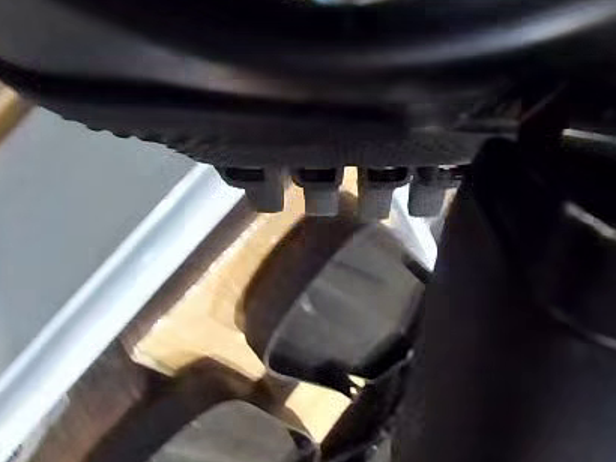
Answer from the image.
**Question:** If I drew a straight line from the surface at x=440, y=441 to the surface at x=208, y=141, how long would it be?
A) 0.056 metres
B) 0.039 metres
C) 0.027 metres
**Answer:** A

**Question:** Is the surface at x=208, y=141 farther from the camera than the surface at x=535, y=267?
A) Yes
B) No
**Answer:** A

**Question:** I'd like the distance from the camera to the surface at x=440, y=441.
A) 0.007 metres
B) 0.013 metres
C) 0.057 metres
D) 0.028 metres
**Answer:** C

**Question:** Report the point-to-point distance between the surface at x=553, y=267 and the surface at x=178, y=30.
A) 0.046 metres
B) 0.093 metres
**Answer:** A

